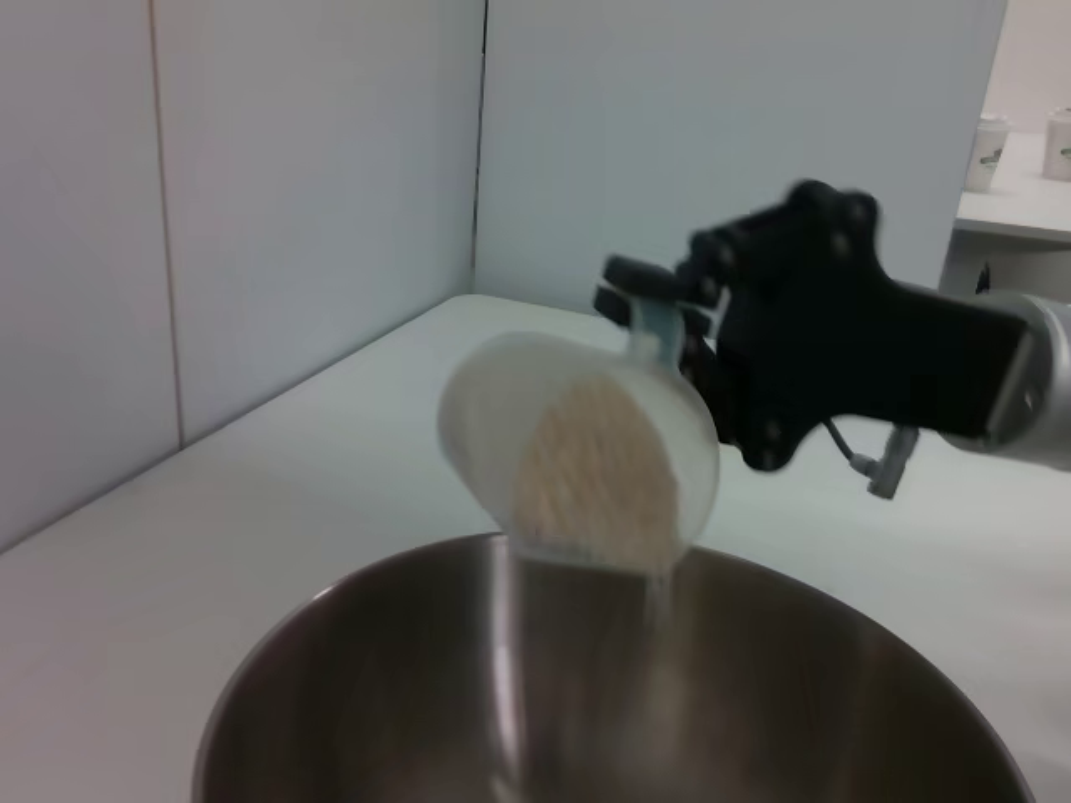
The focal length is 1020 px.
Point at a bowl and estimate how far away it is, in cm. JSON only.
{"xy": [420, 705], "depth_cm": 36.2}
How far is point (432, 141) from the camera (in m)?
0.82
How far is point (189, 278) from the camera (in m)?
0.59
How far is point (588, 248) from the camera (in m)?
0.90
